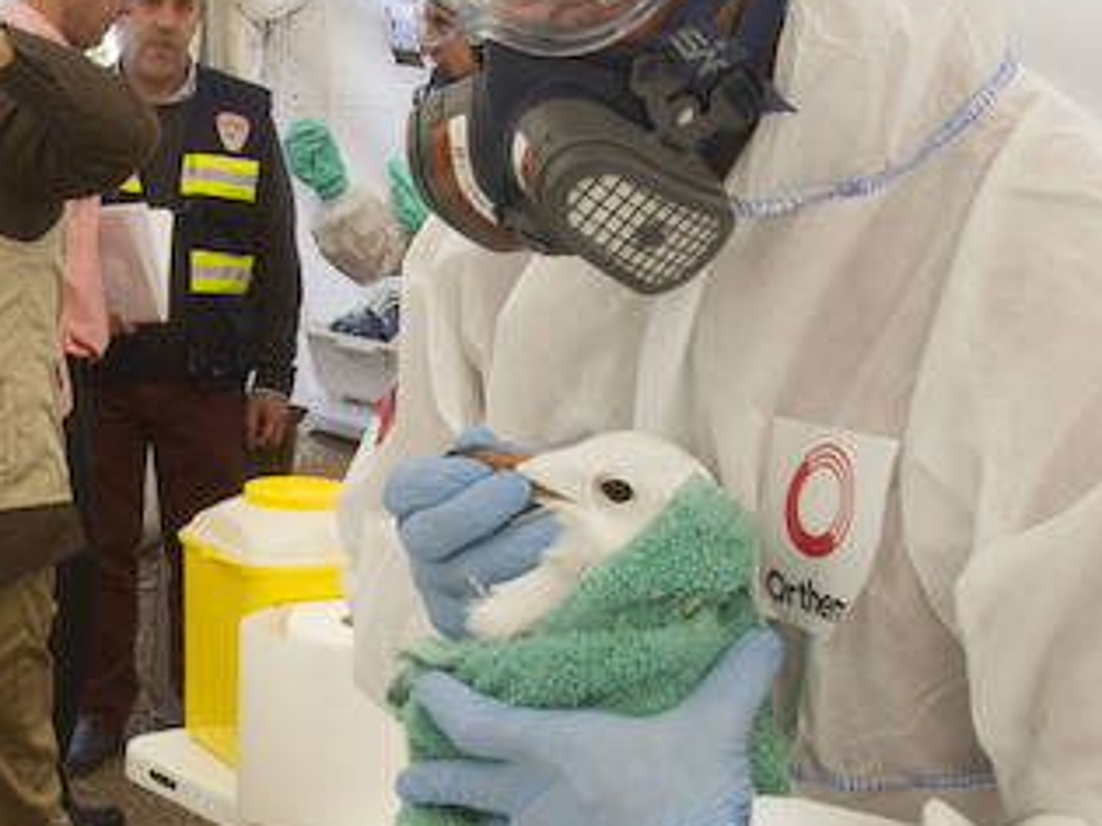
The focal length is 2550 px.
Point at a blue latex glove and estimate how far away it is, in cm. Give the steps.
Location: (606, 789)
Endpoints: (397, 792), (753, 782)
Size in pixels = √((753 - 397)² + (792 - 782)²) = 356 px
Real size ≈ 13.6 cm
Distance = focal length × real size / size in pixels = 2550 × 13.6 / 356 = 97.4 cm
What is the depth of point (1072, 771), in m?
0.936
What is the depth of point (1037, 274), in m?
0.945
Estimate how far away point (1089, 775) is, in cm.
93.0
